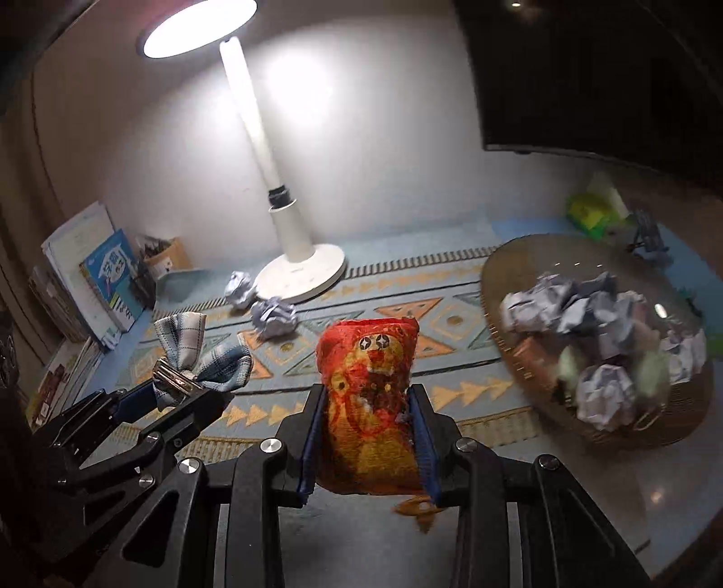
Depth-wise, point (215, 163) or point (152, 319): which comes first?
point (215, 163)
How far does point (581, 416) lie from the point of view of this shot?
6.0 in
Which one is deeper in the image, point (413, 525) or point (539, 335)?
point (539, 335)
distance from camera to point (601, 282)?
5.9 in
How far is point (363, 354) from me, looking through this camera?
4.7 in
